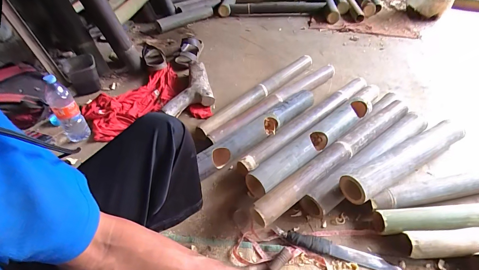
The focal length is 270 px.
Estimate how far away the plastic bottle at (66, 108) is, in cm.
86.3
